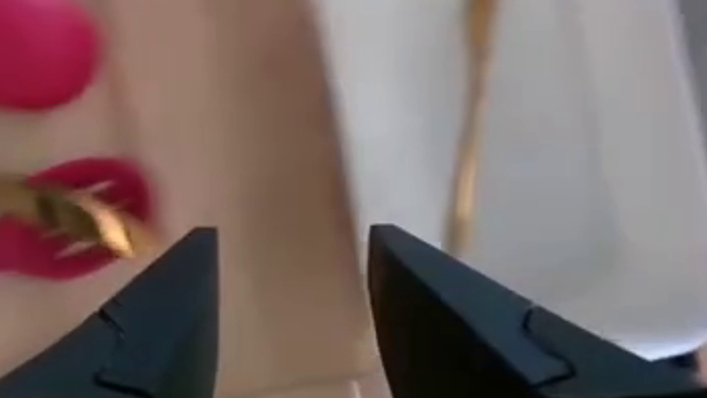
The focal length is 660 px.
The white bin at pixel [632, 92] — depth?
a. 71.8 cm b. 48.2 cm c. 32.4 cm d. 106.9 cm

c

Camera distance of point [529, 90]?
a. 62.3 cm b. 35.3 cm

b

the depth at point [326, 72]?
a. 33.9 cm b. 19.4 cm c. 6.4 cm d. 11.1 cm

a

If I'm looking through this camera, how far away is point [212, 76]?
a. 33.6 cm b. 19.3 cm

a

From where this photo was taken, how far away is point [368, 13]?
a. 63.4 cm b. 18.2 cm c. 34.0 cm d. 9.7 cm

c

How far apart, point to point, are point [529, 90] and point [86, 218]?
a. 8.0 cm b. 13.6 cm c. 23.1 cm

c

